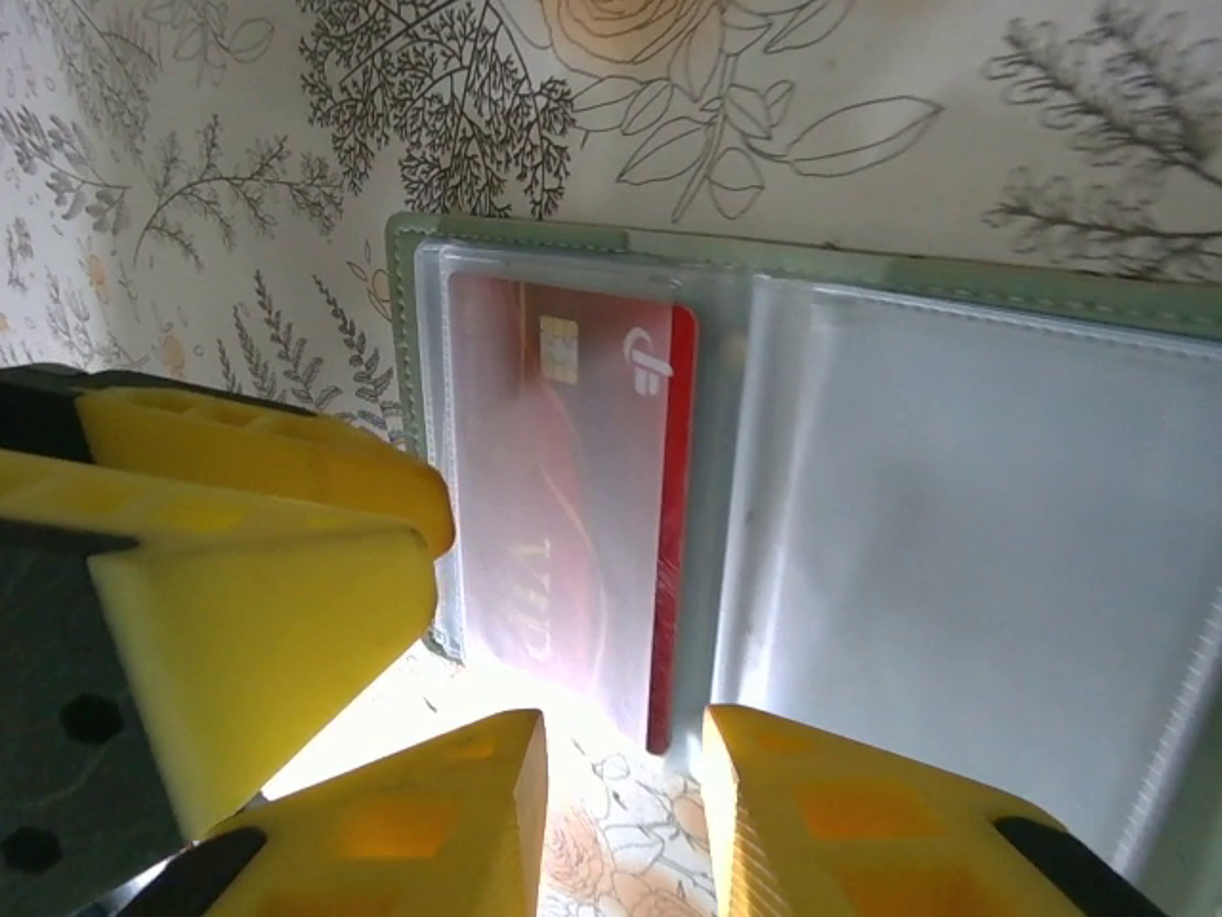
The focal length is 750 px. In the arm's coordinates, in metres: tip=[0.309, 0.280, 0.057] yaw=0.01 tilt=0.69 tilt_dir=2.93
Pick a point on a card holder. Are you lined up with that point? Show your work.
Card holder: at (951, 553)
Spot straight below the gripper: (764, 624)
Offset right in the image ≈ 0.027 m
Offset up in the image ≈ 0.019 m
Image right, in the arm's axes = (cos(yaw), sin(yaw)) = (cos(0.01), sin(0.01)) = (1.000, 0.010)
Image up, in the arm's axes = (-sin(yaw), cos(yaw)) = (-0.010, 1.000)
Move = offset right * image right + offset up * image up = 0.027 * (1.000, 0.010) + 0.019 * (-0.010, 1.000) = (0.027, 0.019) m
Goal = tip + move = (0.309, 0.280) + (0.027, 0.019) = (0.336, 0.299) m
Distance to move = sqrt(0.027^2 + 0.019^2) = 0.033 m
Lined up (within 0.02 m)? 0.033 >= 0.02, so no
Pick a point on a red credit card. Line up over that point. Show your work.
Red credit card: at (569, 381)
Spot straight below the gripper: (764, 624)
Offset right in the image ≈ -0.036 m
Offset up in the image ≈ 0.036 m
Image right, in the arm's axes = (cos(yaw), sin(yaw)) = (cos(0.01), sin(0.01)) = (1.000, 0.010)
Image up, in the arm's axes = (-sin(yaw), cos(yaw)) = (-0.010, 1.000)
Move = offset right * image right + offset up * image up = -0.036 * (1.000, 0.010) + 0.036 * (-0.010, 1.000) = (-0.036, 0.036) m
Goal = tip + move = (0.309, 0.280) + (-0.036, 0.036) = (0.273, 0.316) m
Distance to move = sqrt((-0.036)^2 + 0.036^2) = 0.051 m
Lined up before moving (within 0.02 m)? 0.051 >= 0.02, so no
